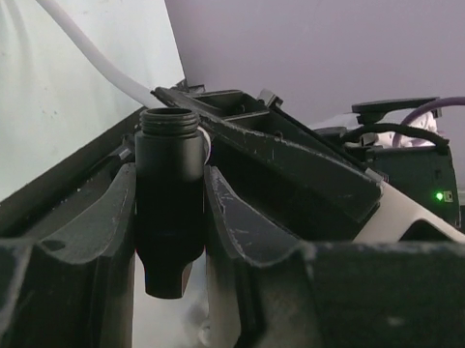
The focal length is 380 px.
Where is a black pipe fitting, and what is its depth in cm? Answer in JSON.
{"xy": [169, 217], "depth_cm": 12.8}
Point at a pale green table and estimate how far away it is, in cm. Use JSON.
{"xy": [11, 140], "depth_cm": 39.0}
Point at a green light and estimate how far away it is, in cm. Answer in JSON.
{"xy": [439, 196], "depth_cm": 24.4}
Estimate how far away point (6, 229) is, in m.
0.372
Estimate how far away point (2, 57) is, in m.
0.393
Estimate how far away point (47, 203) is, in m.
0.426
